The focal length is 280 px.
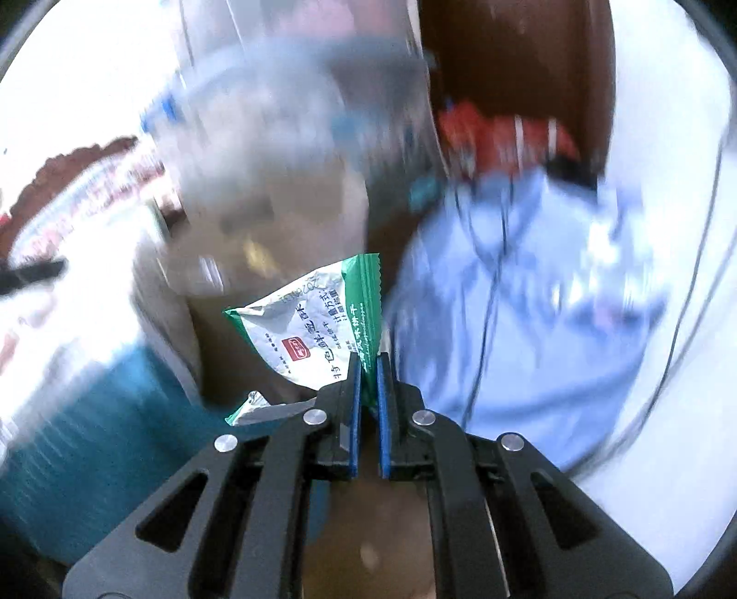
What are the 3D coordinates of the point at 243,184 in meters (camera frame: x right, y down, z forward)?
(-0.177, -0.159, 0.354)

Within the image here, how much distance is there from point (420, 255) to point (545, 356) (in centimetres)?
24.6

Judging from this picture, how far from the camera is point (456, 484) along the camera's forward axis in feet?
0.169

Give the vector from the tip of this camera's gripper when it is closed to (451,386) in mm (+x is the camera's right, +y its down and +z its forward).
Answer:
(96, 68, 182)

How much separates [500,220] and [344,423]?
449 mm

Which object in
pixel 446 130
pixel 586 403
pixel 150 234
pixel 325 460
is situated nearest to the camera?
pixel 325 460

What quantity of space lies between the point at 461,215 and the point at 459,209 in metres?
0.045

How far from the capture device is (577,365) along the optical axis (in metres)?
0.281

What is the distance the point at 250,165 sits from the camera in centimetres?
32.9

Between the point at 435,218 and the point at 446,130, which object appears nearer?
the point at 435,218

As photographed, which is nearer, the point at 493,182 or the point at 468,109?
the point at 493,182

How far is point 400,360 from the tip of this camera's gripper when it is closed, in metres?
0.213

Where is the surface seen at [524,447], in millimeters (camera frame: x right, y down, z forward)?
(41, 40, 59)

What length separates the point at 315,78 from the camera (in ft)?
0.942

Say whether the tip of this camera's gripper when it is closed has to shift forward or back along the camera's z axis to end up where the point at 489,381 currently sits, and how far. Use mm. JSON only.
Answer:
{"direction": "forward", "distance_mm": 174}

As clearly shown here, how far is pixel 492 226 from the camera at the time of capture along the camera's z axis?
425 mm

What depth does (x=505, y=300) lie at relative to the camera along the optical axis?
352 millimetres

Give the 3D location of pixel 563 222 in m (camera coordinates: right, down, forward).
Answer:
(0.346, -0.131, 0.405)

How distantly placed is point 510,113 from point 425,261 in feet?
2.488

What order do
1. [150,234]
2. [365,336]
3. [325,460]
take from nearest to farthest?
[325,460], [365,336], [150,234]

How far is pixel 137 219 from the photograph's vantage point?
39.2 centimetres

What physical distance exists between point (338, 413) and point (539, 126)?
2.978 ft

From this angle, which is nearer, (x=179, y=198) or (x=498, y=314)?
(x=498, y=314)

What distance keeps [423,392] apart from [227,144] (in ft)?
1.336

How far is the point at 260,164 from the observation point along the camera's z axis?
0.324 metres

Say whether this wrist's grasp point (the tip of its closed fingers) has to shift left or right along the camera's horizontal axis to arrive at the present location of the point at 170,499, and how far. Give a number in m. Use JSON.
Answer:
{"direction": "left", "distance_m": 0.046}

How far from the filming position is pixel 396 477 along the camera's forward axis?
0.064m
